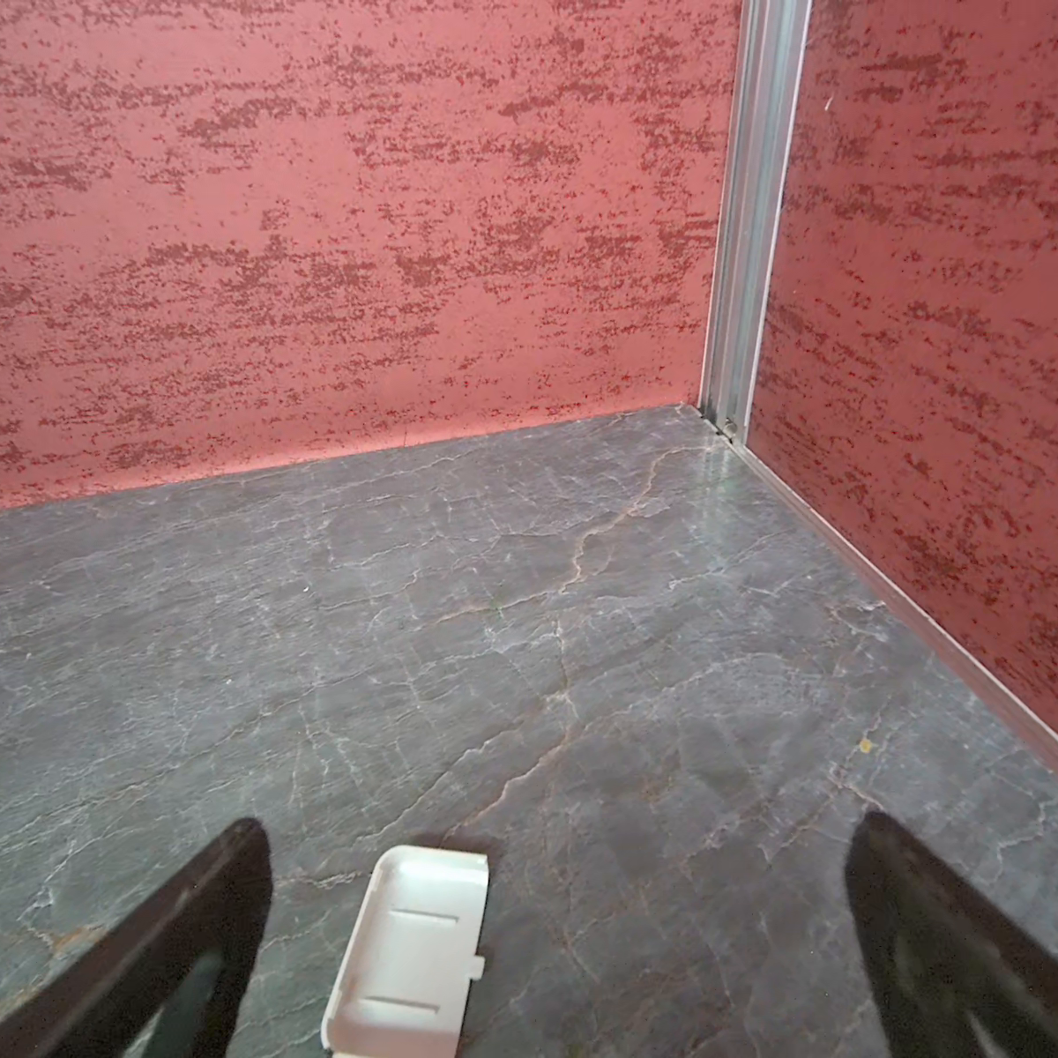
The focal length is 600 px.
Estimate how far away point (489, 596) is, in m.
0.319
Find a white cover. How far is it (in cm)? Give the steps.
Pixel: (409, 952)
Opposite edges: (351, 936), (479, 980)
Size in pixels = √((479 − 351)² + (980 − 936)²) = 135 px
Real size ≈ 4.2 cm
Distance = focal length × real size ÷ size in pixels = 600 × 4.2 ÷ 135 = 18.7 cm
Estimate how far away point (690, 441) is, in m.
0.441
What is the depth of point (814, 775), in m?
0.231
